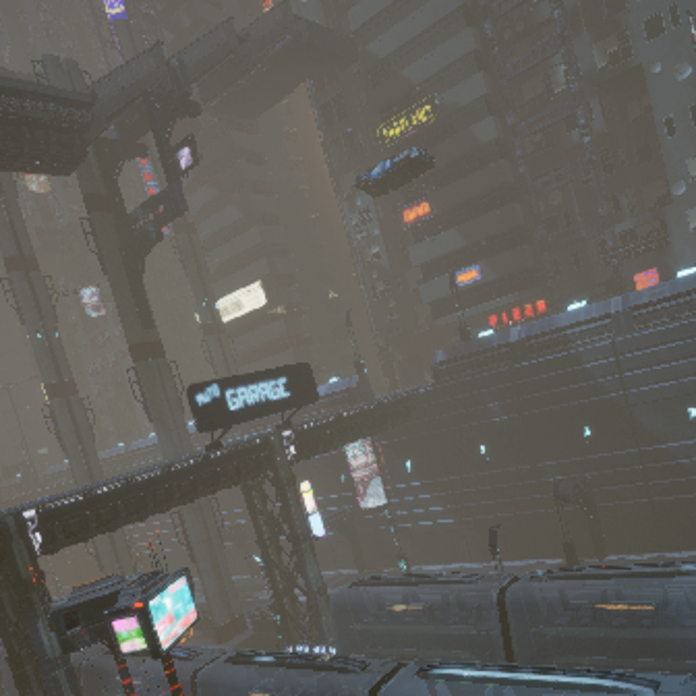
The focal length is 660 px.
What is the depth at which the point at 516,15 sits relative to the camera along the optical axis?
50.6m

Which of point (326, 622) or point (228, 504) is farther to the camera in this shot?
point (228, 504)

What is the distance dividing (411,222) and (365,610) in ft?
112

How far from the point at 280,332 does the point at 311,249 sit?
11327 millimetres

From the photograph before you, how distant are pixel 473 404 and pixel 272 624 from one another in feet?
60.6

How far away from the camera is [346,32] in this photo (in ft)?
194

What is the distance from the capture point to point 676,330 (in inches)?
1330

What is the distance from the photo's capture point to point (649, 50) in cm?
4551

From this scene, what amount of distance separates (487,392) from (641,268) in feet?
50.0

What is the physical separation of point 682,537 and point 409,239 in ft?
106

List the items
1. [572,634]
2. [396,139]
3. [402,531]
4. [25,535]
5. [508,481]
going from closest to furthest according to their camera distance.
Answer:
[572,634] < [25,535] < [508,481] < [402,531] < [396,139]

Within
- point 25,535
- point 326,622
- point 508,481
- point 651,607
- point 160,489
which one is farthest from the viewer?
point 508,481

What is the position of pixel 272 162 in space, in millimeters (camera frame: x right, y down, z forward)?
(-7521, -17760, 70349)

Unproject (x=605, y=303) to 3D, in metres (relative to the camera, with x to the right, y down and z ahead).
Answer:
(13.92, -2.12, 36.69)

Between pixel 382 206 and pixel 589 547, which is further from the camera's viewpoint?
pixel 382 206

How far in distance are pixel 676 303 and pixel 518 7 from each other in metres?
26.8

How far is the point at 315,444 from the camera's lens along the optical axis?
35.3 metres

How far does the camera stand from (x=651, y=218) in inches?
1810

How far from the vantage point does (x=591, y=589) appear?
3235 centimetres

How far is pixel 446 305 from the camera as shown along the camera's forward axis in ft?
173

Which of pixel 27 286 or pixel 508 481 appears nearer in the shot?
pixel 508 481

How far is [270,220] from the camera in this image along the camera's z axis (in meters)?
68.5

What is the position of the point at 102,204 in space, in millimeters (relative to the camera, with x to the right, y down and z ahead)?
(-14511, -8120, 41296)
